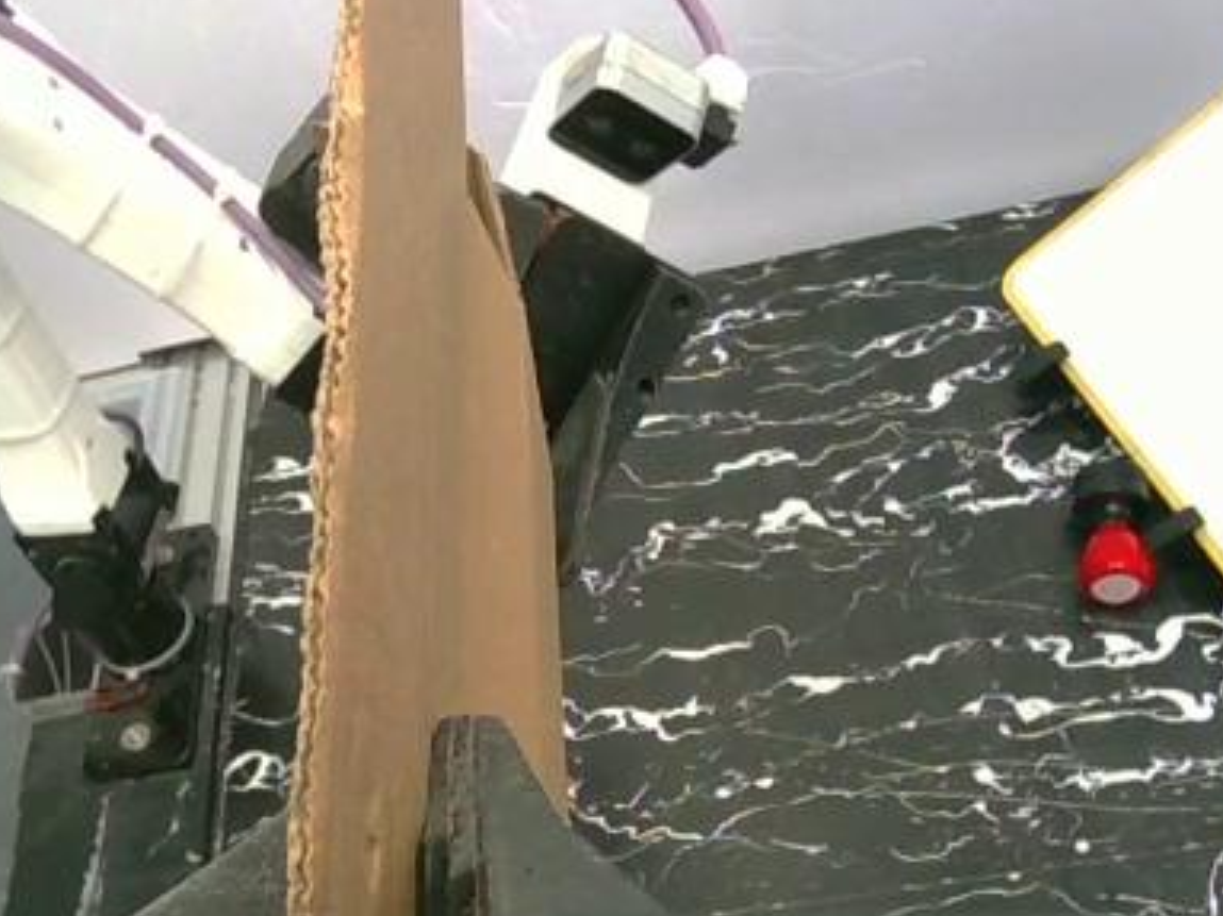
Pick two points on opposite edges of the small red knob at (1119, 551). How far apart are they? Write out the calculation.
True span ≈ 4.5 cm
Endpoints: (1119, 521), (1119, 604)
Apparent span = 604 - 521 = 83 px
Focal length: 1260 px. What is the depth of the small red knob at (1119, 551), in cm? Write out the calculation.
Distance = focal length × true span / apparent span = 1260 × 4.5 / 83 = 68.3 cm
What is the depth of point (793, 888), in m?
0.617
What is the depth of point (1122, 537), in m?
0.666
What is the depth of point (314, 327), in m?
0.544
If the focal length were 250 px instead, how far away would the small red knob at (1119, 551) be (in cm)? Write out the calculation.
Distance = focal length × true span / apparent span = 250 × 4.5 / 83 = 13.6 cm
